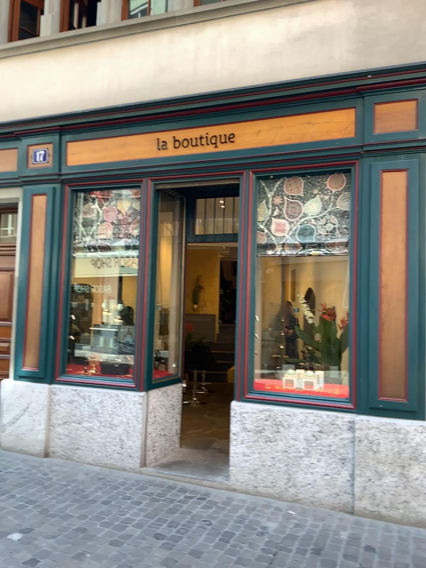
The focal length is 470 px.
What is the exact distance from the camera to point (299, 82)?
4059mm

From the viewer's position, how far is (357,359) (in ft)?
12.7

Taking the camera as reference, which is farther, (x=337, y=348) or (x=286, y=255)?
(x=337, y=348)

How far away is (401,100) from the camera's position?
12.6 feet

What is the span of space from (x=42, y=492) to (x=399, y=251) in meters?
3.49

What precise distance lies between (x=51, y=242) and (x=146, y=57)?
6.93 ft

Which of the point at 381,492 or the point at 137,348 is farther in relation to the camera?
the point at 137,348

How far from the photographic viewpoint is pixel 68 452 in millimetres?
4727

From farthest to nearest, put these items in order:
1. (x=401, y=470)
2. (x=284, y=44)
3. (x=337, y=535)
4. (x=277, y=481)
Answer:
(x=284, y=44) → (x=277, y=481) → (x=401, y=470) → (x=337, y=535)

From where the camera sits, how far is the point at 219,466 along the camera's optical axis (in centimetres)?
454

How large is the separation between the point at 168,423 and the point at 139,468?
19.7 inches

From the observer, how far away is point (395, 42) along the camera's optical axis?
3.93 m

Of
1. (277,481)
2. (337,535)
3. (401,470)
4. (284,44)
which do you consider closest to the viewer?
(337,535)

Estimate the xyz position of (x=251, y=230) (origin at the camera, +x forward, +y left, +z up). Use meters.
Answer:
(4.29, -0.33, 0.47)

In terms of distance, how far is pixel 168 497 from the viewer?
3.88 m

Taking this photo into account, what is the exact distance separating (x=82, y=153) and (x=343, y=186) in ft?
8.74

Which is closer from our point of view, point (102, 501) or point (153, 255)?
point (102, 501)

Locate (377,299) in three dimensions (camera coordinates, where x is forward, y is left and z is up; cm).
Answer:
(383, -132, -14)

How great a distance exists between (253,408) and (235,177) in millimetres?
2096

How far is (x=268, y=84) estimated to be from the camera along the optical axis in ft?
13.8

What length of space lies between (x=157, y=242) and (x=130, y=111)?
51.4 inches

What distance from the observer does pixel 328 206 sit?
418cm

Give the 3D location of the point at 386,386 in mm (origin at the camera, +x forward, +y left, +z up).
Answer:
(3766, -1369, -825)
